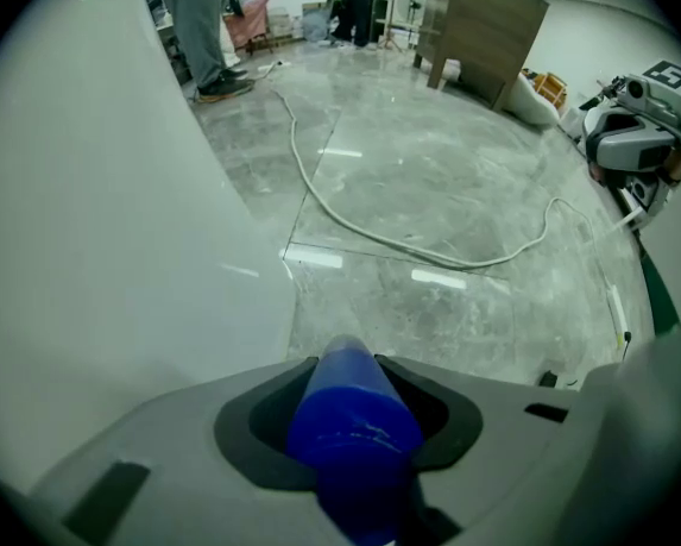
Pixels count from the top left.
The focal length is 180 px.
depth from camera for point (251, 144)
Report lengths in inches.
14.9
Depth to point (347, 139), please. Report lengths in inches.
15.1
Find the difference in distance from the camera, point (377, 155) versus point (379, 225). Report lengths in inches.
2.8
